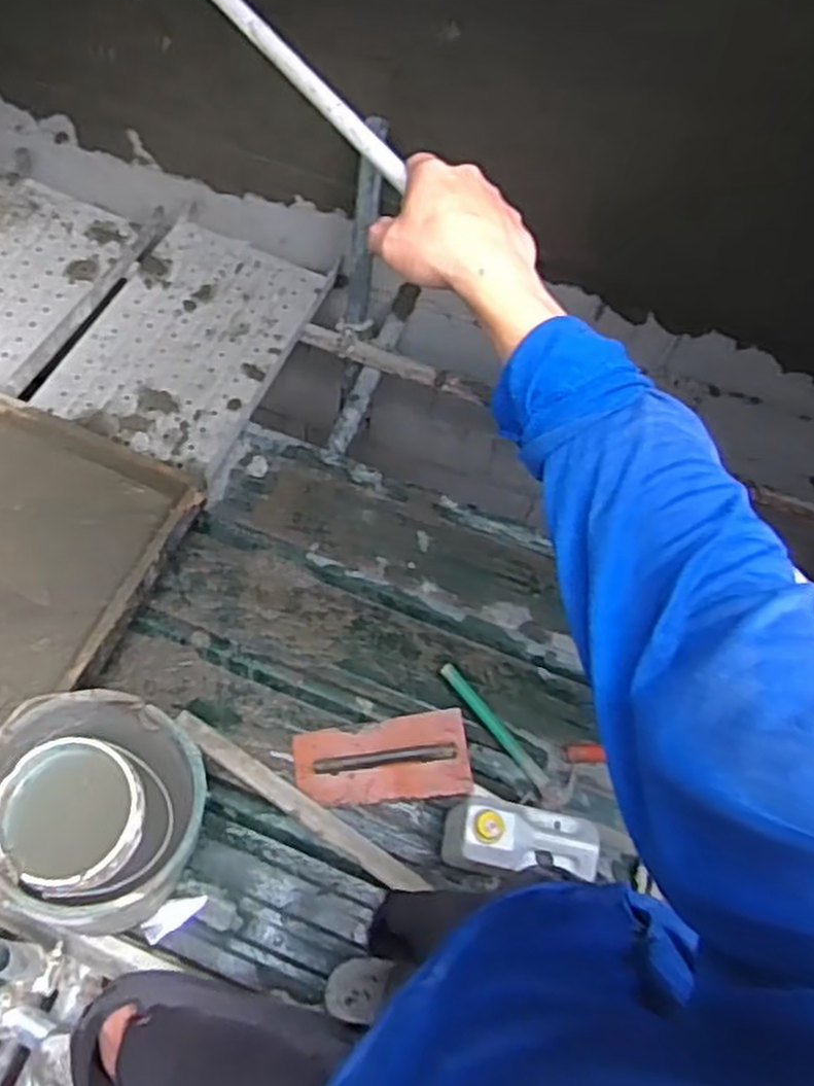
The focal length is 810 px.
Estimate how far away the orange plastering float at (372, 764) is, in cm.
149.1
